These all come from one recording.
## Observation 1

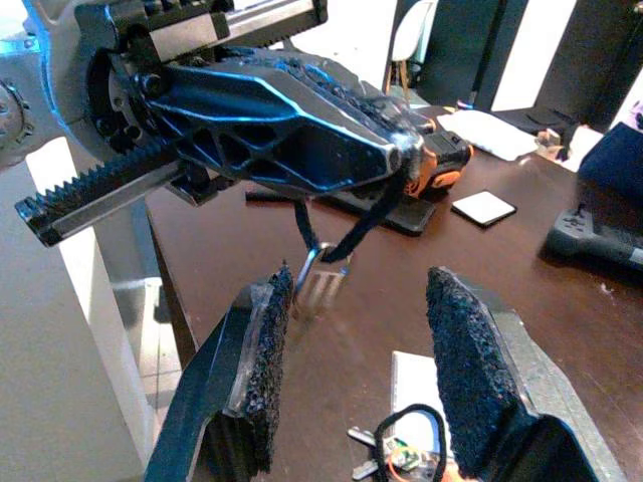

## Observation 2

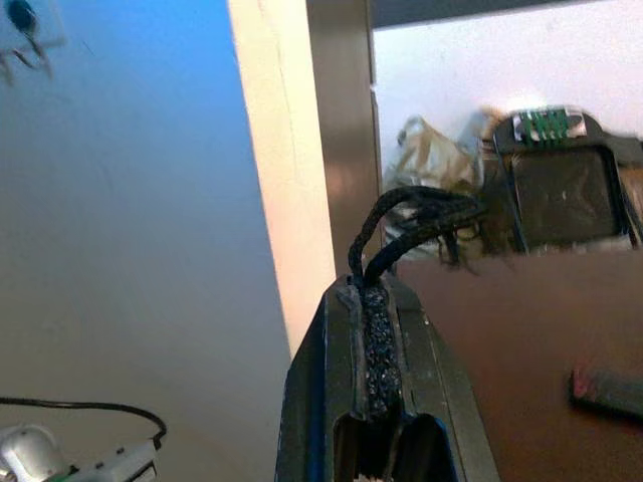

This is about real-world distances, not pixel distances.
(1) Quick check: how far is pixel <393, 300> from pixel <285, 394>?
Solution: About 3.0 centimetres, straight-line.
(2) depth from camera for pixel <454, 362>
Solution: Looks like 7.5 centimetres.
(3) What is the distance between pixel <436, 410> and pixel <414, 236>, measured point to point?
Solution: The distance is about 3.9 centimetres.
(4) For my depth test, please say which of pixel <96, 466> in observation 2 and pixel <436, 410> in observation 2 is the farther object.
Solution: It would be pixel <96, 466> in observation 2.
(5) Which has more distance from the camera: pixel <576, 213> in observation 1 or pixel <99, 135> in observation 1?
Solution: Pixel <576, 213> in observation 1 is further.
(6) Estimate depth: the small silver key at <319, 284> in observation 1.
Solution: That's 40.9 centimetres.
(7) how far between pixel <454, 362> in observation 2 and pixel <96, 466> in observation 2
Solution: Roughly 34.7 centimetres in a straight line.
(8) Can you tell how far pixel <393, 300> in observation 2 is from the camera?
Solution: Maybe 8.6 centimetres.
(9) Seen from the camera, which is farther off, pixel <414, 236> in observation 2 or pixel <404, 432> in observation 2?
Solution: Pixel <414, 236> in observation 2 is more distant.
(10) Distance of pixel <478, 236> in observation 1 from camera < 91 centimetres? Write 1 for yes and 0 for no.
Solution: 1
